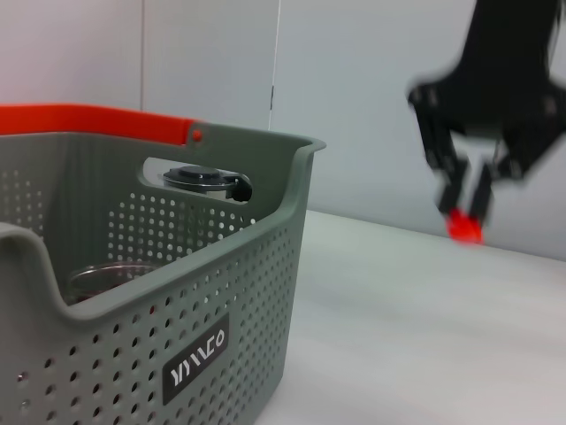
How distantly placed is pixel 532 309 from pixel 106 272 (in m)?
0.471

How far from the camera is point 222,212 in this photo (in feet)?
1.501

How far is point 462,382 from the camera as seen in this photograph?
1.473ft

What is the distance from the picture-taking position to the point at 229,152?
1.443 feet

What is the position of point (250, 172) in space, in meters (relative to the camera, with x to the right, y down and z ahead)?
(-0.021, -0.035, 0.434)

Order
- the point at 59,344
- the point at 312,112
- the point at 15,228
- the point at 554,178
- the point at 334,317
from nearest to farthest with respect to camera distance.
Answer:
the point at 15,228, the point at 59,344, the point at 334,317, the point at 554,178, the point at 312,112

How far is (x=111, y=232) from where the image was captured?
49.5 centimetres

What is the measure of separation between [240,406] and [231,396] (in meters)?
0.021

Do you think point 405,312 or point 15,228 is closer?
point 15,228

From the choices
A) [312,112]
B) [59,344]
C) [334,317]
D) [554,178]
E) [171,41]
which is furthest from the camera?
[312,112]

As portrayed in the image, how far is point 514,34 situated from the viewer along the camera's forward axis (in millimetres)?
363

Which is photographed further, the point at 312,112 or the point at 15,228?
the point at 312,112

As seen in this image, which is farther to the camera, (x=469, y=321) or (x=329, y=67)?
(x=329, y=67)

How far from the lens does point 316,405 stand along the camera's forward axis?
399 millimetres

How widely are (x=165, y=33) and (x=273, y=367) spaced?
17.14 inches

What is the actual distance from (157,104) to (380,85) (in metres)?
0.390

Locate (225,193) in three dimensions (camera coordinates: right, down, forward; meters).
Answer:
(-0.057, -0.025, 0.591)

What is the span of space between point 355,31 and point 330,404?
0.650 m

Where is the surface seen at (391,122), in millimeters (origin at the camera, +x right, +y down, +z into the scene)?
(186, -152, 879)

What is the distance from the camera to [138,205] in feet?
1.584

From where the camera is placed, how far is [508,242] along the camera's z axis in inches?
32.93

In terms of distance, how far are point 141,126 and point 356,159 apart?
1.686 ft

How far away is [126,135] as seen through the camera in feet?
1.558
